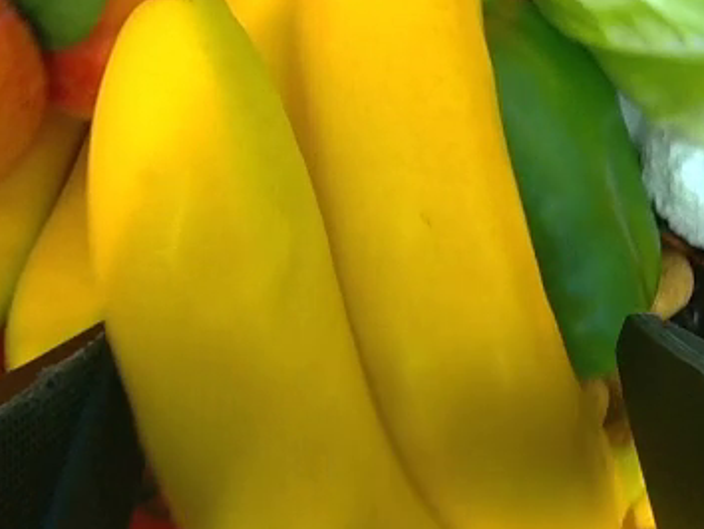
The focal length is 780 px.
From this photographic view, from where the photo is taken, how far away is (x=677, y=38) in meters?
0.155

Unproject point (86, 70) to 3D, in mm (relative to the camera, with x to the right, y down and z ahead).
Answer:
(-58, -43, 174)

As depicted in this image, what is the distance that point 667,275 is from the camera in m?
0.218

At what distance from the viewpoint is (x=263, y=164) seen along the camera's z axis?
11.6 cm

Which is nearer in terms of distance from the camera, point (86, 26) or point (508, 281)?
point (508, 281)

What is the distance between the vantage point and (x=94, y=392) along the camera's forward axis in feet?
0.394

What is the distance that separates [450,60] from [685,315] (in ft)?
0.457

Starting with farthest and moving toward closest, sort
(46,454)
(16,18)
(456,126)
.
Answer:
1. (16,18)
2. (456,126)
3. (46,454)

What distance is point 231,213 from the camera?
113mm

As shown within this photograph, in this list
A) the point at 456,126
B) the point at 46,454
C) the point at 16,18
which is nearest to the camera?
the point at 46,454

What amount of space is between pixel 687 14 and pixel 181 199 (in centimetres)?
11.0

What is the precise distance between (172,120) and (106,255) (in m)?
0.022

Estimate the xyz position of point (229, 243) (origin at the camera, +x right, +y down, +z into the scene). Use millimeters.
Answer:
(-17, -3, 113)

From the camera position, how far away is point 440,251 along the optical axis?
12.4 centimetres

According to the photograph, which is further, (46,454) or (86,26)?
(86,26)

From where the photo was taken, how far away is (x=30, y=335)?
0.589 feet

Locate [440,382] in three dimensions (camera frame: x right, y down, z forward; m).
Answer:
(0.014, 0.019, 0.126)

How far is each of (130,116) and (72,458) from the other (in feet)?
0.161

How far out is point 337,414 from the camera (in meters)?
0.120

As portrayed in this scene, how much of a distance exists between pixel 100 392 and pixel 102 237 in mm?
24

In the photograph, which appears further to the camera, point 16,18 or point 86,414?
point 16,18

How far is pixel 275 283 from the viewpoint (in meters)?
0.115

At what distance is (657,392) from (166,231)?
8.3cm
